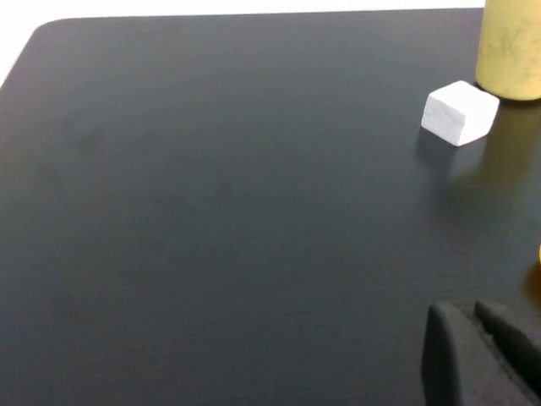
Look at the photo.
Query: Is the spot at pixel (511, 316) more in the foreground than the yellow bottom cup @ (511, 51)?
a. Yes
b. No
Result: a
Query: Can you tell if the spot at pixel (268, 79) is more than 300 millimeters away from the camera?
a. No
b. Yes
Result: b
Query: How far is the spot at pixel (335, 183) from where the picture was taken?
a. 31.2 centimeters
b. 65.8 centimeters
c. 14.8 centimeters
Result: a
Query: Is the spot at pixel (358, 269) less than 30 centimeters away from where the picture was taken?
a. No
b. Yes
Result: b
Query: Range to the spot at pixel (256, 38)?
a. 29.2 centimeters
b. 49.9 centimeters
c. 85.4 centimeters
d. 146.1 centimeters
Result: b
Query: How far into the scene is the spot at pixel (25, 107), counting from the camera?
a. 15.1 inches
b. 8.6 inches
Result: a
